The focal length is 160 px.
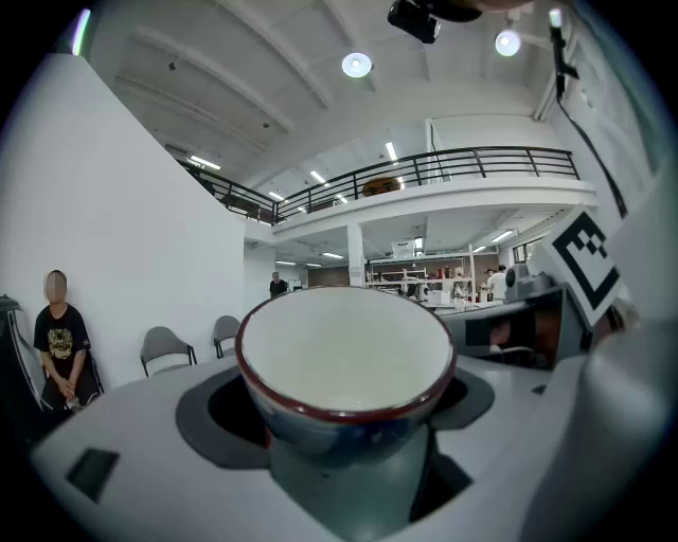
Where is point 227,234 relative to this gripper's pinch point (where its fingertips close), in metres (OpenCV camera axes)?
(-1.430, -0.542, 1.691)

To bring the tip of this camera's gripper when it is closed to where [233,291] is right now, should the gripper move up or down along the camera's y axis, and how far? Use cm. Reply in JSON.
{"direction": "down", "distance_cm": 19.6}

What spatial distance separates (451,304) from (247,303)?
535.2cm

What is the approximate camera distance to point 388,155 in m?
5.063

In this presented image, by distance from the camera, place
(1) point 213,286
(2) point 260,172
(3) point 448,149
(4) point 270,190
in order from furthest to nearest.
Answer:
(4) point 270,190 → (2) point 260,172 → (3) point 448,149 → (1) point 213,286

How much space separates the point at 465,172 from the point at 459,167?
9.95 inches

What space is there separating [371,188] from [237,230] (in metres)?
2.866

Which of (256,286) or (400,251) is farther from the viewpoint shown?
(256,286)

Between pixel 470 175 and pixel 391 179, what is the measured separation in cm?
168.6

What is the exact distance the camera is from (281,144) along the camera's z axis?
14.295 feet

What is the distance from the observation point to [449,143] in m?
2.510

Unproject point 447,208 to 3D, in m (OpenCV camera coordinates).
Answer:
(1.888, -1.113, 2.352)

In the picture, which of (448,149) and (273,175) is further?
(273,175)

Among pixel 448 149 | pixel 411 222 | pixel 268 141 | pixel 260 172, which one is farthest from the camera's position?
pixel 260 172

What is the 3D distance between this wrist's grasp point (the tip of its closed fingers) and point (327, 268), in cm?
675.7

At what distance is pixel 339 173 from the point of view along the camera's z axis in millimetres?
6310

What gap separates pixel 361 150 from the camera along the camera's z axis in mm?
4992

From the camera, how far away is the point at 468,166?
7.732 ft

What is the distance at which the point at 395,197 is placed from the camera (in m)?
2.663

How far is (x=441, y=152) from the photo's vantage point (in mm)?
2478

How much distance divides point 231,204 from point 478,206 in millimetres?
5435

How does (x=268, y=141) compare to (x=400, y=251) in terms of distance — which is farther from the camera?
(x=268, y=141)

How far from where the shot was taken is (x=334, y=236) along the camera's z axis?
4632 millimetres

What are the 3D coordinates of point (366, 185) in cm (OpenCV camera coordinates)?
(63.1, -196.0, 334.3)

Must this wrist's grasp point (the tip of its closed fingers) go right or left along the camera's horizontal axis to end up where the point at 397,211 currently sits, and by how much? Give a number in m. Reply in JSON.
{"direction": "right", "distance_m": 1.082}

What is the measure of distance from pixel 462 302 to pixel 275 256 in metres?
6.127

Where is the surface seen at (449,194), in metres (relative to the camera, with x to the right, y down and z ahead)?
(1.950, -1.370, 2.318)
